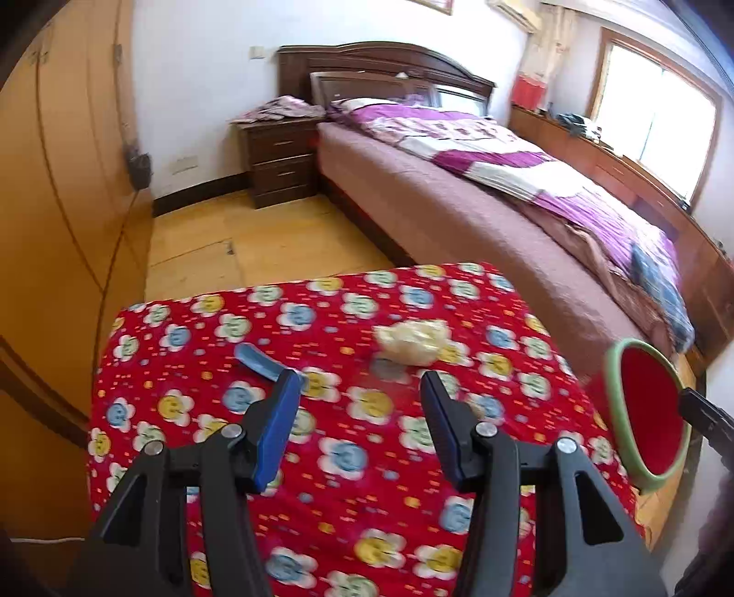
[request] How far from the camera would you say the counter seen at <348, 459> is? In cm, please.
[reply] ~21.0 cm.
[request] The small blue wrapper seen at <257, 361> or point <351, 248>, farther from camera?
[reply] Point <351, 248>.
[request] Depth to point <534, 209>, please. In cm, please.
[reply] ~77.5 cm.
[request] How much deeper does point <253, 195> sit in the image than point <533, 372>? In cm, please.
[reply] ~117.5 cm.
